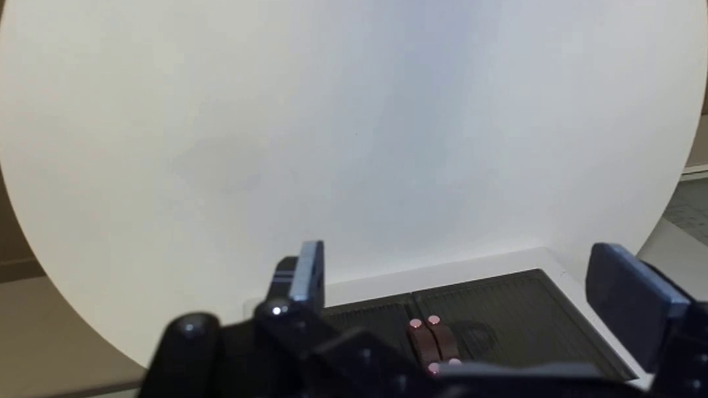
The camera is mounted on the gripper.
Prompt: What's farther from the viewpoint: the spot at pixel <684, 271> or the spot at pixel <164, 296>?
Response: spot at pixel <684, 271>

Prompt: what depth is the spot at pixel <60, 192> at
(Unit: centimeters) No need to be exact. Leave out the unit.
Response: 57

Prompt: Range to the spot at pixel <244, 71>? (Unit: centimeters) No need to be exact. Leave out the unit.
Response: 55

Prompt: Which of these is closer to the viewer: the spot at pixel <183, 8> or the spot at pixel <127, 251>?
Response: spot at pixel <183, 8>

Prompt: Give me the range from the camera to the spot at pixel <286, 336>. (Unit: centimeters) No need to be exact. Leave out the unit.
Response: 11

